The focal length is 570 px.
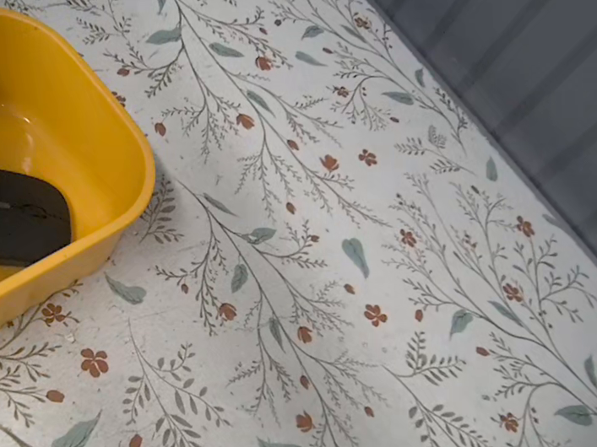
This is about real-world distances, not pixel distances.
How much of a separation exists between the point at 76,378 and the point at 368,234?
0.812ft

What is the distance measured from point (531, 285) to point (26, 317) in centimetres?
39.0

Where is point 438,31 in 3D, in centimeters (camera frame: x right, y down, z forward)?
(13.0, -17.7, 65.4)

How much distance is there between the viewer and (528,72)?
0.605 metres

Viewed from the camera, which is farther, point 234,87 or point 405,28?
point 405,28

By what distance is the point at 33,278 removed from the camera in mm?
238

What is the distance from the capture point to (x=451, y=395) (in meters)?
0.403

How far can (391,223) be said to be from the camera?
47.2cm

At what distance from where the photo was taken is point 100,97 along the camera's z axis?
0.322m

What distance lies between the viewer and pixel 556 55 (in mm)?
585

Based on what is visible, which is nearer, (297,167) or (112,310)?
(112,310)

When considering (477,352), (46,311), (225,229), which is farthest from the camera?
(477,352)

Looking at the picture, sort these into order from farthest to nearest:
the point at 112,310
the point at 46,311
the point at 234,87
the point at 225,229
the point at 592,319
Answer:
the point at 592,319 → the point at 234,87 → the point at 225,229 → the point at 112,310 → the point at 46,311

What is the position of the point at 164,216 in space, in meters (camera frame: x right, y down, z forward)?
(-0.091, -0.005, 0.373)

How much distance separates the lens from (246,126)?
460 millimetres

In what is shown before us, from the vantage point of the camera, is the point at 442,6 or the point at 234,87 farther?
the point at 442,6

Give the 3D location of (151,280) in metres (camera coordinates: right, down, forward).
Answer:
(-0.092, 0.033, 0.342)

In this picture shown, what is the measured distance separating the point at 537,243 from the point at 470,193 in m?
0.066

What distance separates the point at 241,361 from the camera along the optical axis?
340 millimetres

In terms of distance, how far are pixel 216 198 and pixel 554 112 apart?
34.5 centimetres

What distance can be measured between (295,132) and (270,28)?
0.392 feet

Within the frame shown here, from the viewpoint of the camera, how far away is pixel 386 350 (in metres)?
0.399

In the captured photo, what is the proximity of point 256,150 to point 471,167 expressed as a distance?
0.208m
